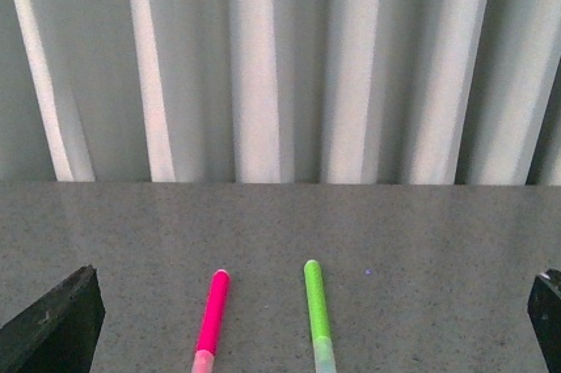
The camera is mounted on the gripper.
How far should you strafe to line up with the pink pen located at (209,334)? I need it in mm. 54 mm left.
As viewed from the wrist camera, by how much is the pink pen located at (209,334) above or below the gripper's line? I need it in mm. 266 mm down.
